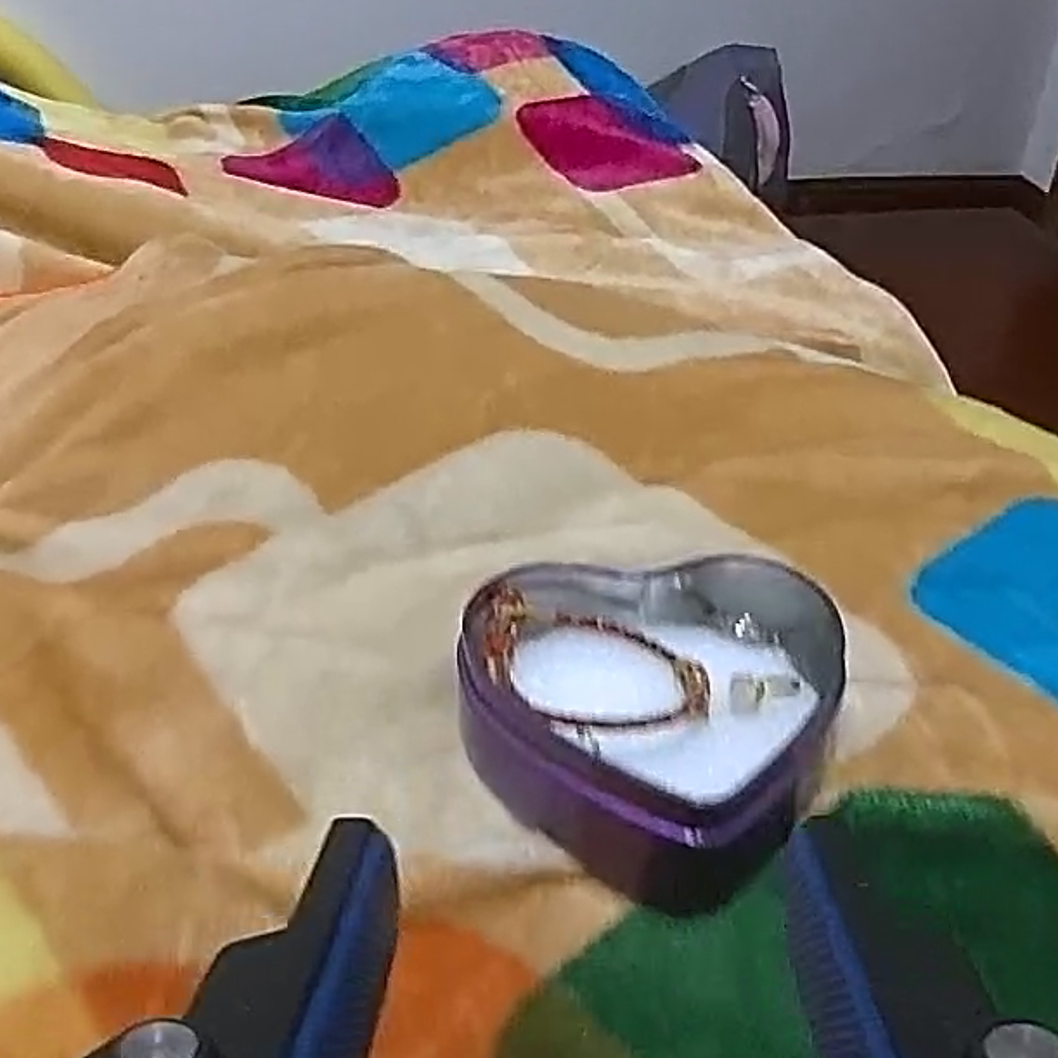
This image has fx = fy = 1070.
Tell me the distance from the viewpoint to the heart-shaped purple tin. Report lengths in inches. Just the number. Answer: 8.9
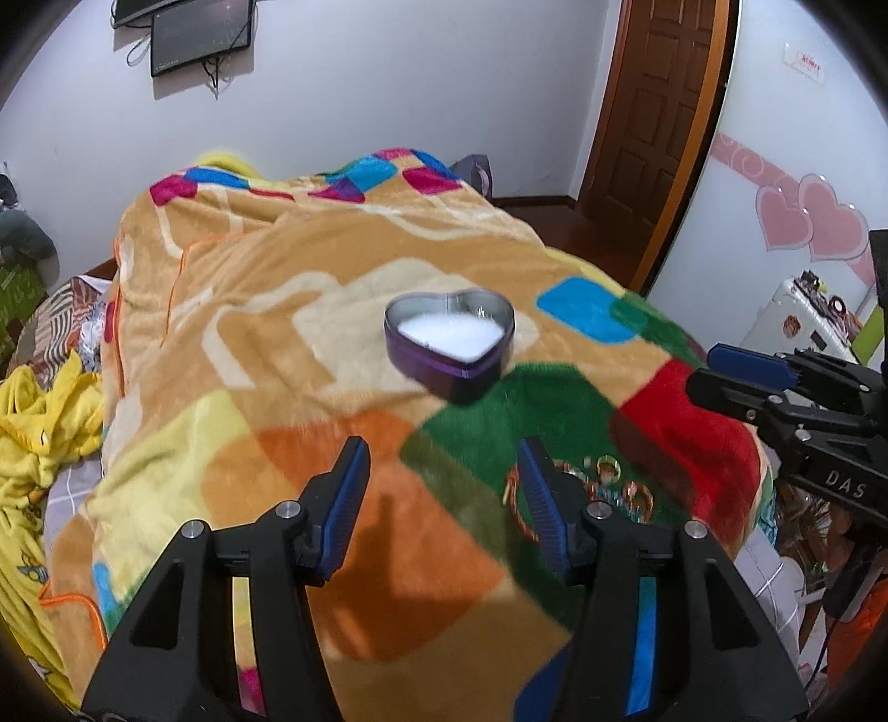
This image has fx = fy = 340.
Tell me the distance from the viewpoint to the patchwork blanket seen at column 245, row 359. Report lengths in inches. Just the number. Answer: 9.2
